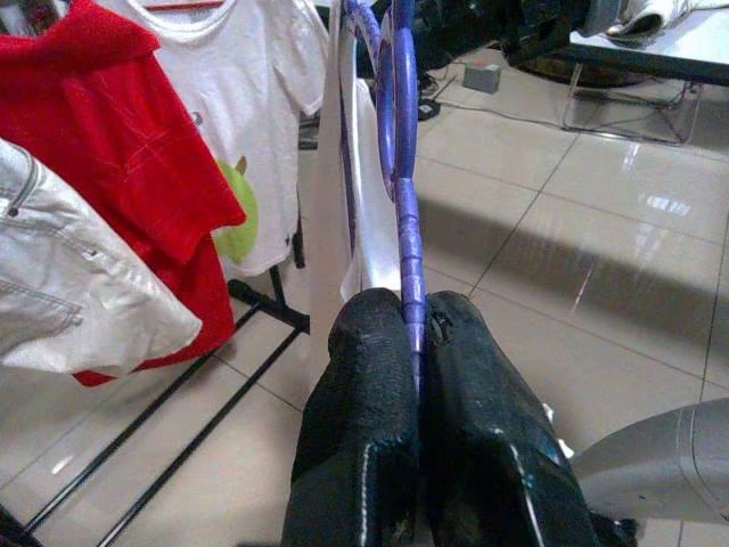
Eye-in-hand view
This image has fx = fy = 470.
How far do you reckon the spot at pixel (x=33, y=448) is from the spot at pixel (x=672, y=442) (cm)? Leave out the unit. 116.1
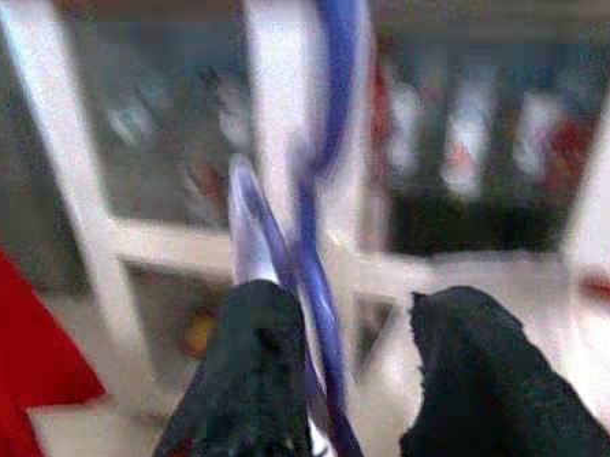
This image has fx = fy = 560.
How far do you reckon the spot at pixel (x=278, y=32) is from the spot at pixel (x=28, y=30) (cm)? Leave out the unit. 33.2
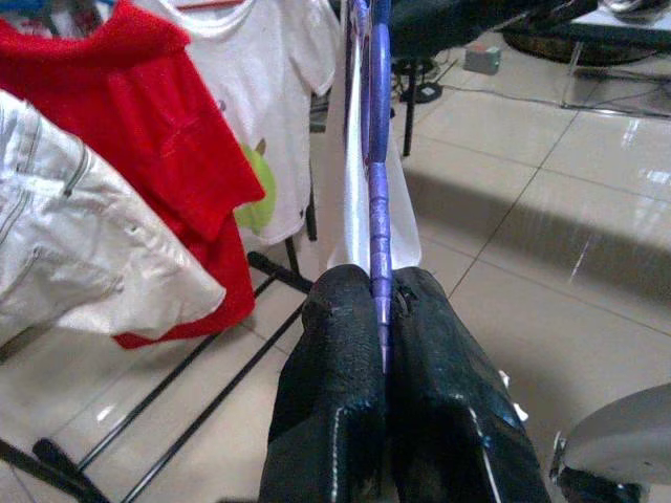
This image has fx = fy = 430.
How far do you reckon the spot at pixel (x=653, y=430) is from the spot at pixel (x=155, y=297) (cm)? Leave out the unit. 63.3
